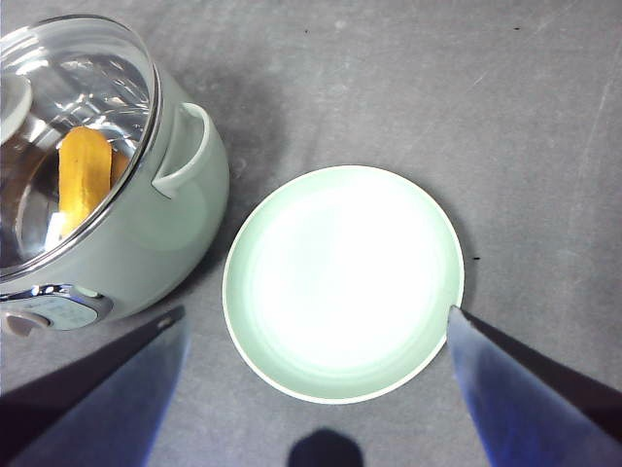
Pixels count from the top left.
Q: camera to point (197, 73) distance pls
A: 53.6 centimetres
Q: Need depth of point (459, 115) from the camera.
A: 41.7 centimetres
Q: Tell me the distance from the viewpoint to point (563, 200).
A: 36.0 centimetres
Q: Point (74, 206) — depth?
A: 38.3 centimetres
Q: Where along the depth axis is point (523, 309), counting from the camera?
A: 33.5 centimetres
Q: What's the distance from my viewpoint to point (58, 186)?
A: 43.8 centimetres
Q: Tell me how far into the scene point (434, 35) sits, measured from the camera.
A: 46.4 centimetres
